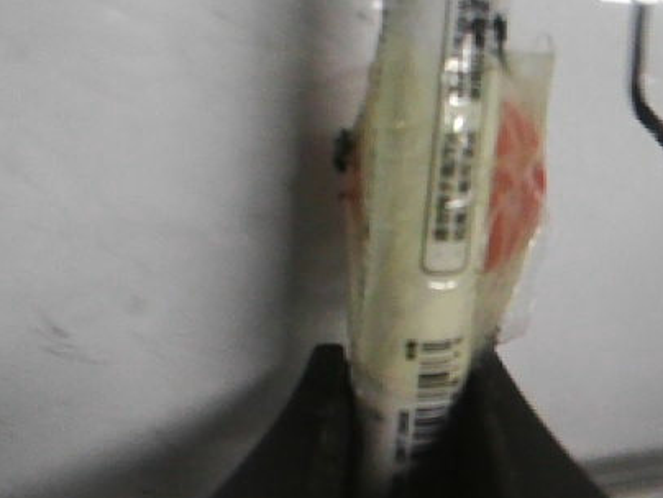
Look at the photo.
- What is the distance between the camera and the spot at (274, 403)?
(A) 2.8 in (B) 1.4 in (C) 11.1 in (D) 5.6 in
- (D)
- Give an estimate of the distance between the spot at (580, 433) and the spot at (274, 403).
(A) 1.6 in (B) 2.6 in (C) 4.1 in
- (B)
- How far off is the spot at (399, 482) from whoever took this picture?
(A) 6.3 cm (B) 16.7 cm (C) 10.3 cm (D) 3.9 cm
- (C)
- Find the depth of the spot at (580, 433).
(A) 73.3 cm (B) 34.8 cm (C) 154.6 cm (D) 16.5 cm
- (D)
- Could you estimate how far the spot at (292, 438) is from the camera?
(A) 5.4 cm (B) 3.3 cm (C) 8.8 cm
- (C)
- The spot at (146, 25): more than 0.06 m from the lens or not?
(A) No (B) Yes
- (B)
